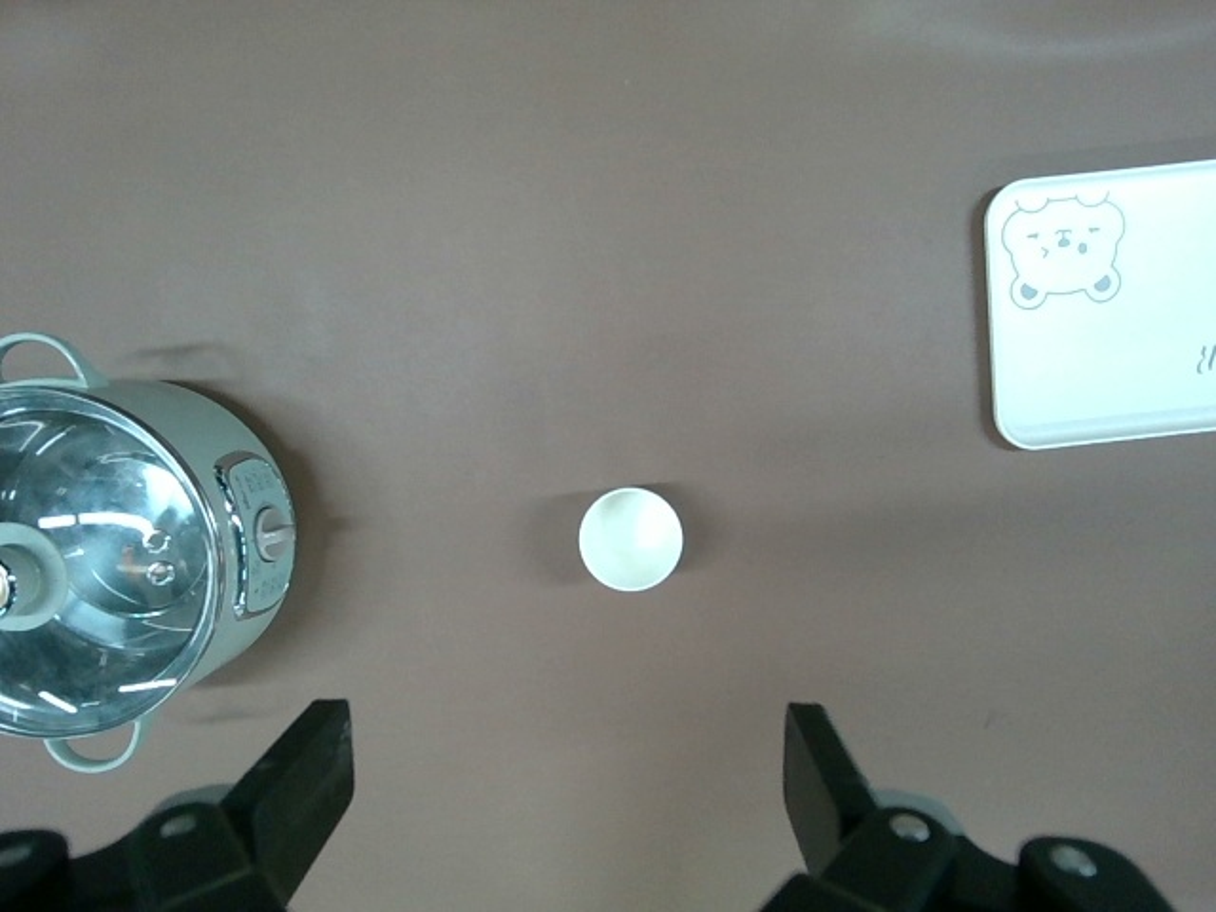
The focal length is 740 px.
**open gripper how much for the cup (meters)? Roughly is fine.**
0.08 m

**Distance of the pot @ column 149, row 517 relative to the cup @ column 631, row 536 (meters)? Roughly is fine.**
0.37 m

